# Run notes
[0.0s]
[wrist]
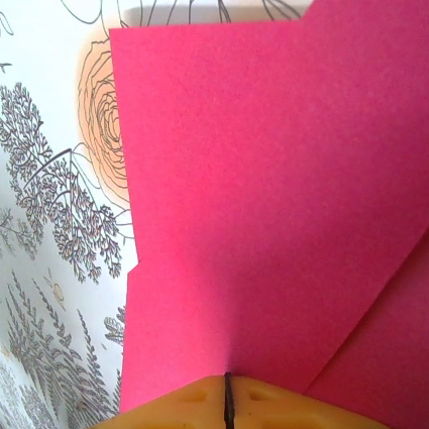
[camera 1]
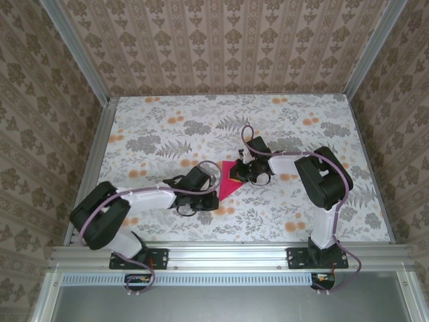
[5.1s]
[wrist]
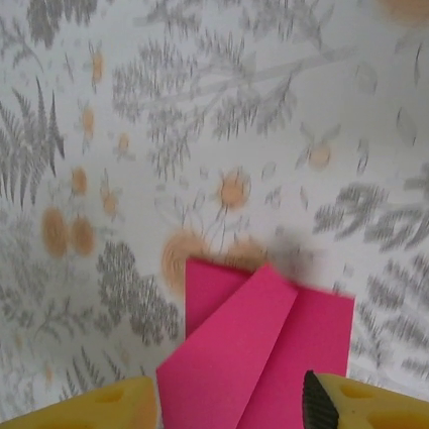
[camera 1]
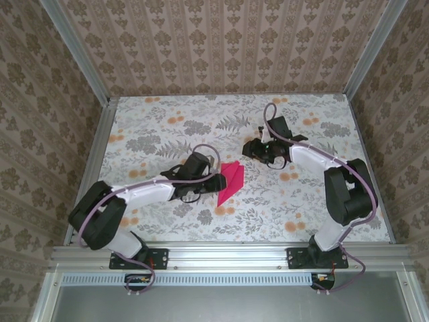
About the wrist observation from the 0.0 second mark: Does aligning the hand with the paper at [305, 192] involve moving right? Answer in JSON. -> {"result": true}
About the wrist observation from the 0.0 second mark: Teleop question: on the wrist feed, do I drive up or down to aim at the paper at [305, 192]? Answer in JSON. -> {"result": "up"}
